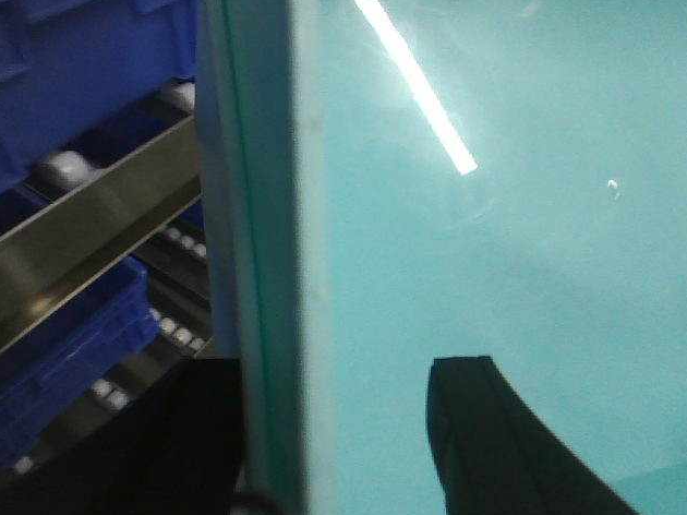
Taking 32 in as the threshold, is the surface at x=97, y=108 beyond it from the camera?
no
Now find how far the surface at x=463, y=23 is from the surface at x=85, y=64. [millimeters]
Looks like 345 mm.
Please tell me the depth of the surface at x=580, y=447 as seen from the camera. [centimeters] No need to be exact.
It's 23 cm away.
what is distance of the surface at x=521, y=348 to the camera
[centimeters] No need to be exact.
Estimated at 22 cm.
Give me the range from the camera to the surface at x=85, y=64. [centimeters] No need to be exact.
Depth: 42 cm.
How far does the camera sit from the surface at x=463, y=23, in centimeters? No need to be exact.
19 cm or so.
